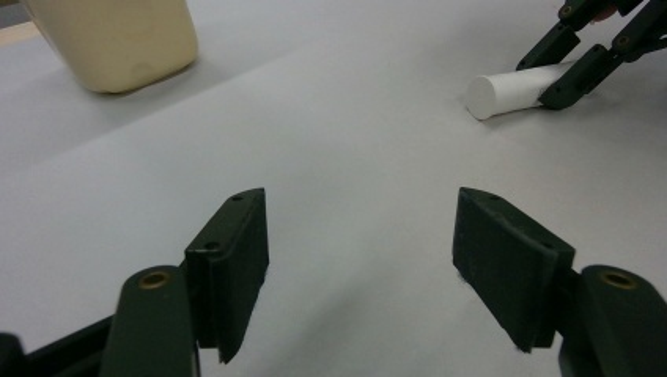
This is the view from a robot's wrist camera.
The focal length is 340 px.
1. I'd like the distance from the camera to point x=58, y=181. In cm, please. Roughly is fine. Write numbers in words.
eighteen centimetres
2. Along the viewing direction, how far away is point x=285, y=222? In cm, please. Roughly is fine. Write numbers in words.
seventeen centimetres
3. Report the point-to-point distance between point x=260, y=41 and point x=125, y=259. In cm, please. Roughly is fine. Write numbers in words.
twenty-one centimetres
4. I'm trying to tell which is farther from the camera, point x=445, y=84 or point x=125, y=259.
point x=445, y=84
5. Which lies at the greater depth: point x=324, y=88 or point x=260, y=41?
point x=260, y=41
